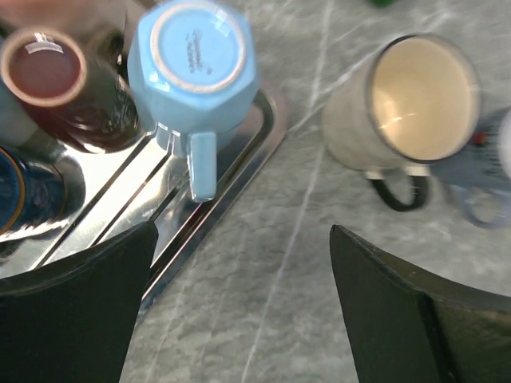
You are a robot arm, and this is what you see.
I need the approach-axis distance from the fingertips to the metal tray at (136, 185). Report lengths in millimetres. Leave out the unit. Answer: 84
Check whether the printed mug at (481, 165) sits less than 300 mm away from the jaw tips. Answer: Yes
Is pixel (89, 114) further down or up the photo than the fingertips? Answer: Up
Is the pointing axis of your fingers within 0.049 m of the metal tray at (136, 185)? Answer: No
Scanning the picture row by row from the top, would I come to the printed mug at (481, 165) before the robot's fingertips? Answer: Yes
